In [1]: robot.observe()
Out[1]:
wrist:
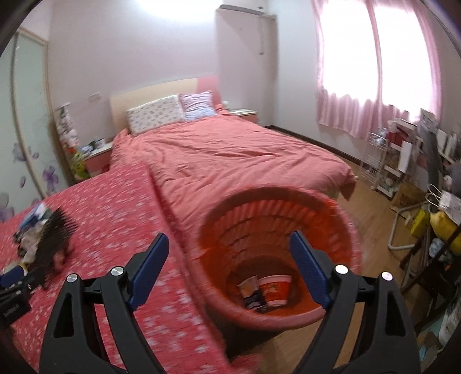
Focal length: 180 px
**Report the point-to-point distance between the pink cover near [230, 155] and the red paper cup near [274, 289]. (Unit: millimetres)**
864mm.

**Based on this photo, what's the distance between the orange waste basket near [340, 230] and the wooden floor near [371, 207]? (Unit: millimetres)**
1470mm.

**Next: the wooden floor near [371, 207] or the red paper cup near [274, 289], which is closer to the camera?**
The red paper cup.

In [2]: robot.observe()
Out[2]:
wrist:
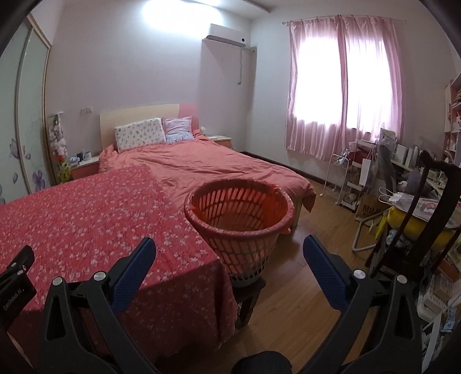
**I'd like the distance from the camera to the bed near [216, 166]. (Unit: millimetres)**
1411mm.

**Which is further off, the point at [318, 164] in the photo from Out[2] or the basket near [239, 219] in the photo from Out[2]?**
The point at [318, 164] in the photo from Out[2].

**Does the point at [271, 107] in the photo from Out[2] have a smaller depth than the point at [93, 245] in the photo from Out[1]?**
No.

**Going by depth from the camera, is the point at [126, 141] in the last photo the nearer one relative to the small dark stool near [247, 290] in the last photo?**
No.

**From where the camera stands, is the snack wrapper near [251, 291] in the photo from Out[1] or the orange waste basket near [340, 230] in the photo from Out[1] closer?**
The orange waste basket.

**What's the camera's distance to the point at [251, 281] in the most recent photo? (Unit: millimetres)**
485mm.

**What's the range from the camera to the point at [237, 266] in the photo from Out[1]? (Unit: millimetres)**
416mm.

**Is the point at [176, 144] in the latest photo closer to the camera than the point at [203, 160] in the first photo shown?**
No.

